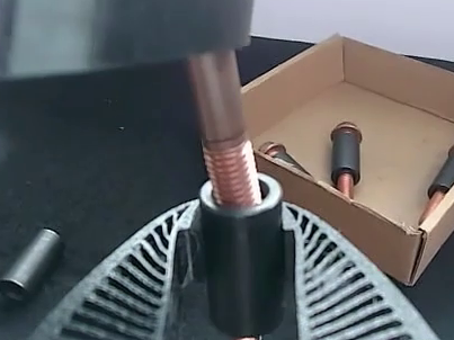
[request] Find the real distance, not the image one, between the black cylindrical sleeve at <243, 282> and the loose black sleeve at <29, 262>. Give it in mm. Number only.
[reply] 218
